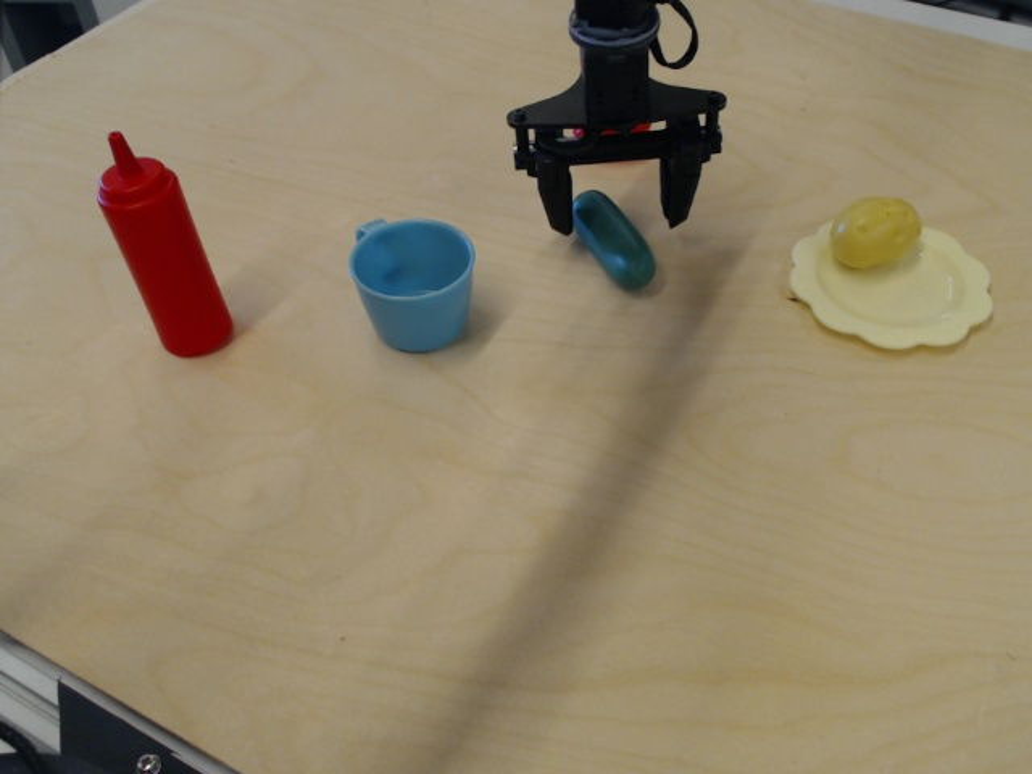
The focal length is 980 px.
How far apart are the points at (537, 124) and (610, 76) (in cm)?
4.3
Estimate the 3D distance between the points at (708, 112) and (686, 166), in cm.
2.8
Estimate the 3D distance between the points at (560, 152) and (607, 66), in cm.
5.4
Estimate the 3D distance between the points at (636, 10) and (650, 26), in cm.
1.8
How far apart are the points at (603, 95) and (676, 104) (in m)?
0.040
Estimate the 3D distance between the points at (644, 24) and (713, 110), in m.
0.060
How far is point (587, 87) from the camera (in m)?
0.448
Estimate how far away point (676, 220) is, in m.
0.506
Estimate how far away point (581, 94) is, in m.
0.479
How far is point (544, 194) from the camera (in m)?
0.491
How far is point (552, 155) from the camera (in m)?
0.474
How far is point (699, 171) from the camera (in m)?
0.481
